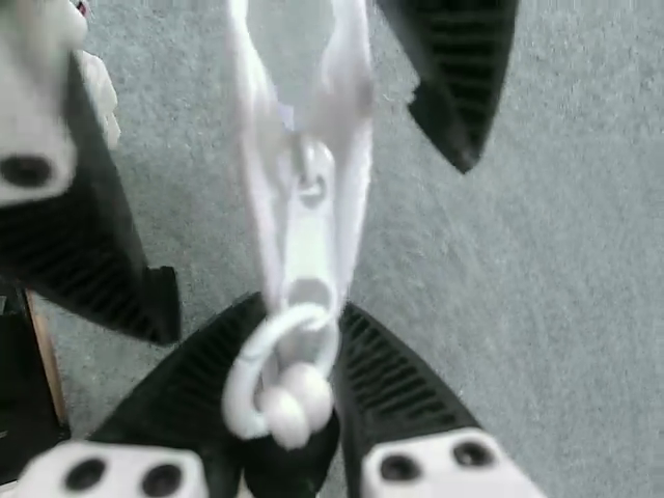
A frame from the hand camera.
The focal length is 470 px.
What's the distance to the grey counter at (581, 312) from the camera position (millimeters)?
368 mm or so.
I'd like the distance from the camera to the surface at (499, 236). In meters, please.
I'd say 0.354 m.
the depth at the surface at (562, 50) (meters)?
Estimated at 0.386 m.
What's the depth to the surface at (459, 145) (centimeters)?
That's 10.5 cm.
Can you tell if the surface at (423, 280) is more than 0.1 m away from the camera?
yes
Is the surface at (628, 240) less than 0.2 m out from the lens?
no
